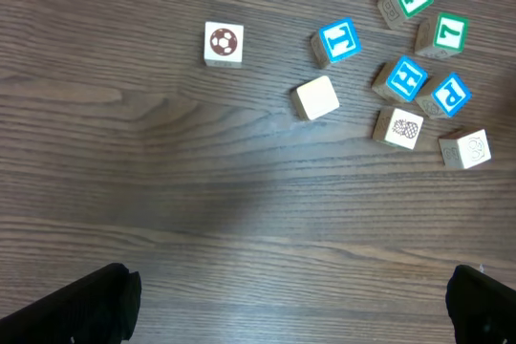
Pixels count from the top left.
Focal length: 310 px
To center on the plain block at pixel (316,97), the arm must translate right.
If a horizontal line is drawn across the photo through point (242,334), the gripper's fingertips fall above it.
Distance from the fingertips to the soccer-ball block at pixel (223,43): 21.1 cm.
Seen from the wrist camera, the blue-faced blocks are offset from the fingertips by 11.1 cm to the right.
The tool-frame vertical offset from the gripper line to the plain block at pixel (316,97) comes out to 1.3 cm up.
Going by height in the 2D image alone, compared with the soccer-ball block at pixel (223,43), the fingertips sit lower.
